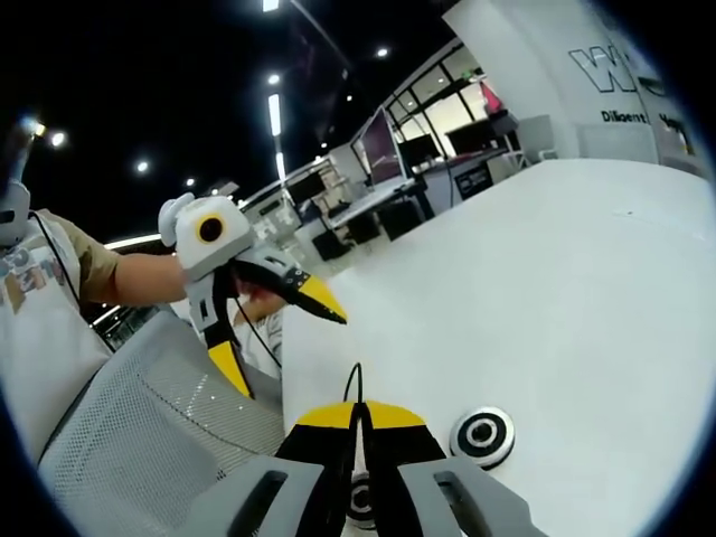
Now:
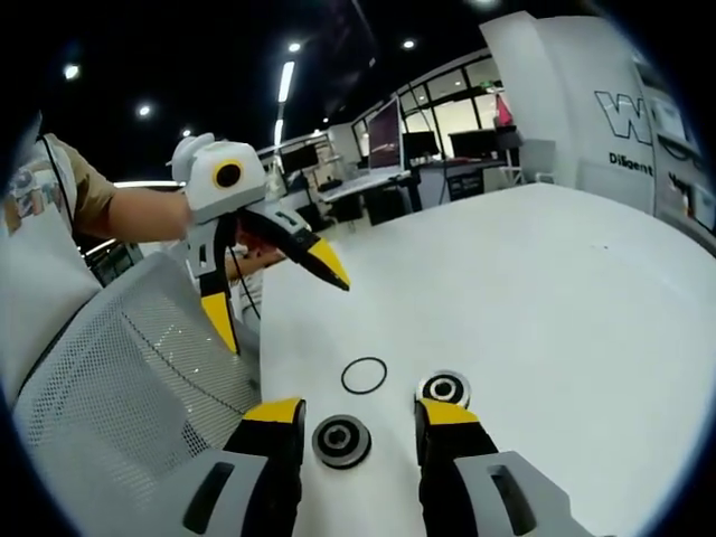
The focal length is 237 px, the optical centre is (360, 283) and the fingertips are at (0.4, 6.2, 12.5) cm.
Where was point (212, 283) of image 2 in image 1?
[216, 334]
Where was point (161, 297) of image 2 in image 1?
[172, 354]
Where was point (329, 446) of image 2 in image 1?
[355, 511]
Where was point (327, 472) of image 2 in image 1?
[358, 533]
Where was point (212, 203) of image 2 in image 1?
[202, 259]
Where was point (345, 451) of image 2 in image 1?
[369, 513]
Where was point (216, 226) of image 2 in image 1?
[213, 280]
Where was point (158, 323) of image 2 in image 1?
[172, 381]
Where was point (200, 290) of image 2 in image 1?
[206, 343]
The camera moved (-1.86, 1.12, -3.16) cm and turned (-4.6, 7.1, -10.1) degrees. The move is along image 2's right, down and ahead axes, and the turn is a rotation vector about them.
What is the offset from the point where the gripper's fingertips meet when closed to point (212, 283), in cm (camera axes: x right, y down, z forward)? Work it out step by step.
Same point in image 1: (216, 334)
Lens distortion: too large to triangulate
Depth by eye ≈ 16.8 cm
Right of the camera ≈ -12.3 cm
Down from the camera ≈ 0.0 cm
Offset = (right, down, depth) − fingertips = (-12.3, 0.0, 16.8) − (0.4, 6.2, 12.5) = (-12.7, -6.2, 4.3) cm
If I closed now, would that point be between the fingertips? no
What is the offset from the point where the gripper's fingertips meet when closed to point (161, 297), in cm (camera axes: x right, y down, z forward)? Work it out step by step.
Same point in image 1: (172, 354)
Lens distortion: too large to triangulate
Depth by eye ≈ 20.9 cm
Right of the camera ≈ -23.8 cm
Down from the camera ≈ 1.6 cm
Offset = (right, down, depth) − fingertips = (-23.8, 1.6, 20.9) − (0.4, 6.2, 12.5) = (-24.2, -4.6, 8.4) cm
If I closed now, would that point be between the fingertips? no
